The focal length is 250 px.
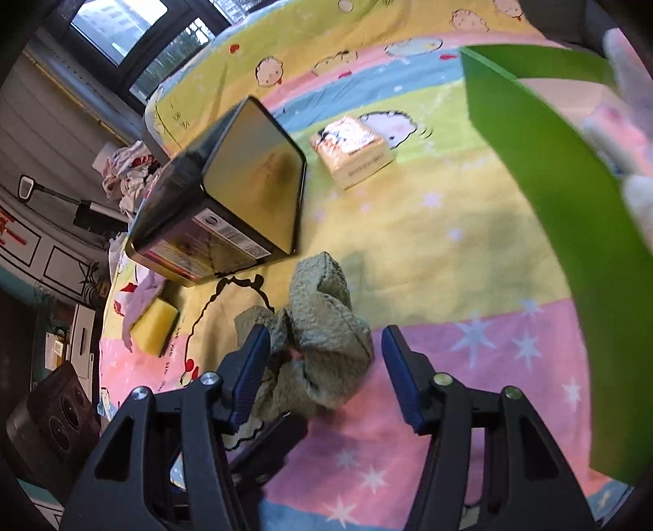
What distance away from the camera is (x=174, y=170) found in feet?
0.55

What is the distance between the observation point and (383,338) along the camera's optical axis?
0.364 feet

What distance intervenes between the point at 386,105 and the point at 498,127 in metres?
0.14

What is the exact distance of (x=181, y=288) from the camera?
10.14 inches

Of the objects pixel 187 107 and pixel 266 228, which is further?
pixel 187 107

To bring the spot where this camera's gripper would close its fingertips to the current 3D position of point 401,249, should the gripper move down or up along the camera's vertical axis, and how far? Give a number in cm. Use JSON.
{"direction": "up", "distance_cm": 4.8}

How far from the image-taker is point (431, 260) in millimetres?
139

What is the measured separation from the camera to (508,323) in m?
0.10

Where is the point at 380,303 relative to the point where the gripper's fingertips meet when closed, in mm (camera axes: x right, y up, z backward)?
(29, 16, -13)

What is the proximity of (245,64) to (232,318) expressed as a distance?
1.733ft

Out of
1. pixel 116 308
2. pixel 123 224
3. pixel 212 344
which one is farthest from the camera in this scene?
pixel 123 224

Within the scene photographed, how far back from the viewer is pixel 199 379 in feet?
0.24

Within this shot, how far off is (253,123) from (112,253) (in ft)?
2.18

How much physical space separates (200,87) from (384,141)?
1.785 feet

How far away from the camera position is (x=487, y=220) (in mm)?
129

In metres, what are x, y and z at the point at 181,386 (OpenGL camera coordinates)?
(-0.136, -0.110, -0.185)

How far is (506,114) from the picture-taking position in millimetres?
101

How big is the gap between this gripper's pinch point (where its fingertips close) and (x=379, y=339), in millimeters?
28

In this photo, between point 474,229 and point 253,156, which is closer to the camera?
point 474,229

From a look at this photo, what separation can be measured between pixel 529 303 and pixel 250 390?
0.452 ft

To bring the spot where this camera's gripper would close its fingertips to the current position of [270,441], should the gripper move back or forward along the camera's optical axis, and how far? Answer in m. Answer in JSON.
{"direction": "back", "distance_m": 0.036}

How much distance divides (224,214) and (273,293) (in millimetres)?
74

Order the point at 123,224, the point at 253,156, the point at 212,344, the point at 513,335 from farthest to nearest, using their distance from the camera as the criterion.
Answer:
the point at 123,224 > the point at 212,344 > the point at 253,156 > the point at 513,335

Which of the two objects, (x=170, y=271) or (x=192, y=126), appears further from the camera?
(x=192, y=126)

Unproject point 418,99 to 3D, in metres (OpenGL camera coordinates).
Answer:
(0.093, 0.175, -0.205)

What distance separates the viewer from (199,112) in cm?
47.1

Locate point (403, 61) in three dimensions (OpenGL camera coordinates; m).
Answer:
(0.106, 0.290, -0.252)
